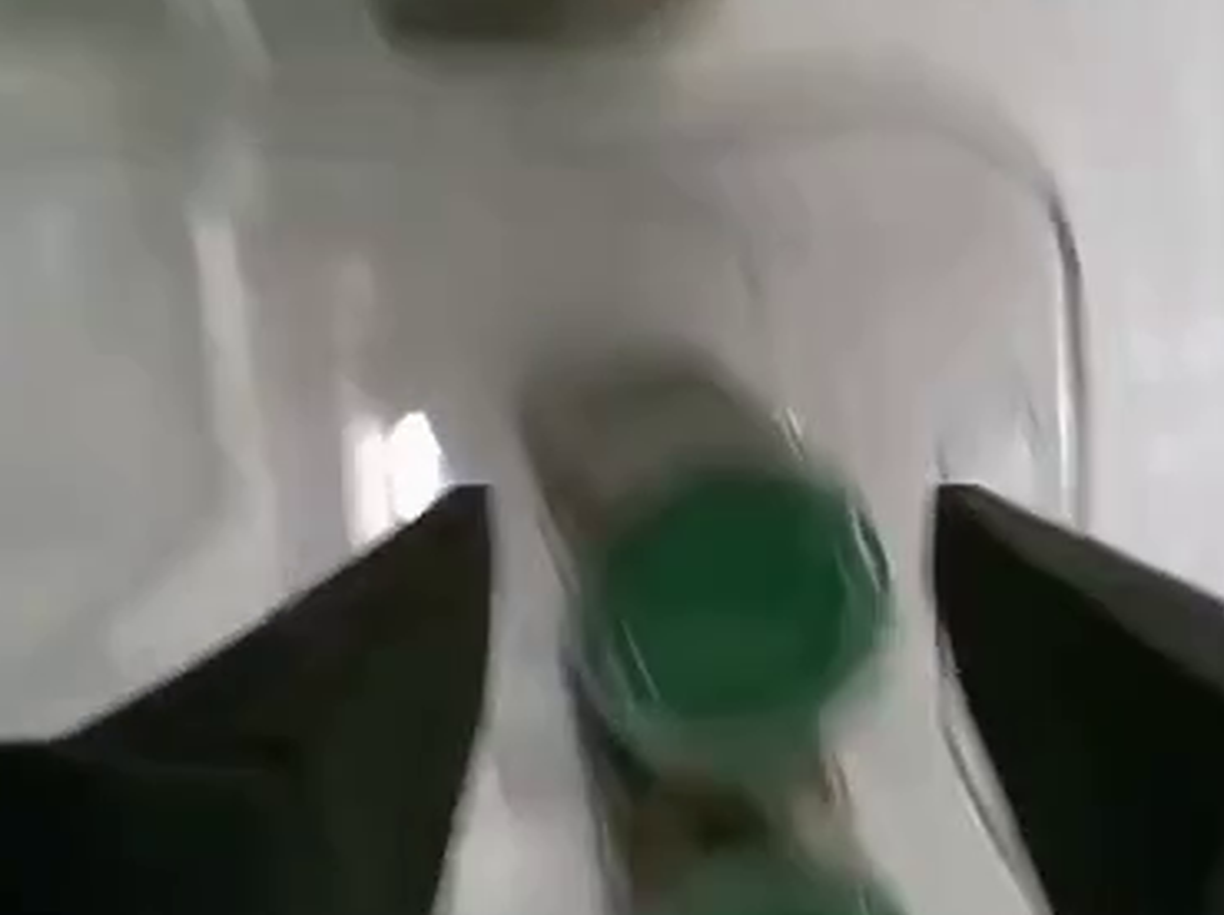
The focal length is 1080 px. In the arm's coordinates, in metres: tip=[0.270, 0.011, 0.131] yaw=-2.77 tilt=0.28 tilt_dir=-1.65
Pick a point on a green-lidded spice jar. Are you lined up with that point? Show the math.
Green-lidded spice jar: at (724, 588)
Where the gripper would land: (588, 364)
Offset right in the picture ≈ 0.007 m
Offset up in the picture ≈ -0.017 m
Picture right, in the arm's axes = (cos(yaw), sin(yaw)) = (cos(-2.77), sin(-2.77)) = (-0.932, -0.363)
Picture up, in the arm's axes = (-sin(yaw), cos(yaw)) = (0.363, -0.932)
Move = offset right * picture right + offset up * picture up = 0.007 * (-0.932, -0.363) + (-0.017) * (0.363, -0.932) = (-0.013, 0.013) m
Goal = tip + move = (0.270, 0.011) + (-0.013, 0.013) = (0.257, 0.024) m
Length of the move = sqrt((-0.013)^2 + 0.013^2) = 0.018 m
Lined up (within 0.02 m)? 0.018 < 0.02, so yes
